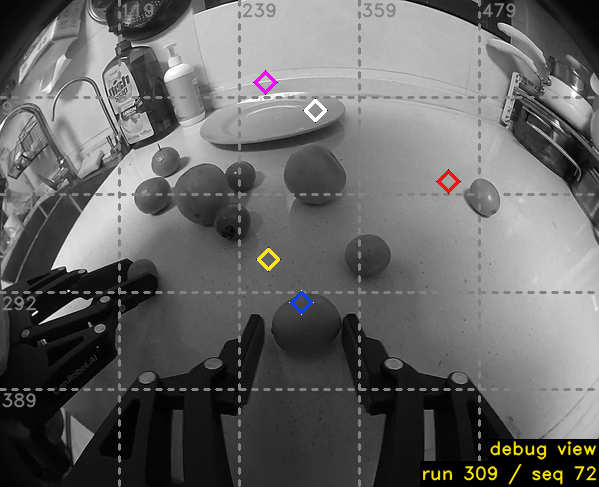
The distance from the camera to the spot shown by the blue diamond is 11.4 cm.
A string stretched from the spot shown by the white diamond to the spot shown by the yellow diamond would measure 28.2 cm.
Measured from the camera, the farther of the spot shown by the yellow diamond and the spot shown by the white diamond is the spot shown by the white diamond.
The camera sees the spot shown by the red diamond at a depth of 20.6 cm.
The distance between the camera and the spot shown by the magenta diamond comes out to 36.6 cm.
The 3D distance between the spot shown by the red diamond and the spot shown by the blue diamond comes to 21.3 cm.
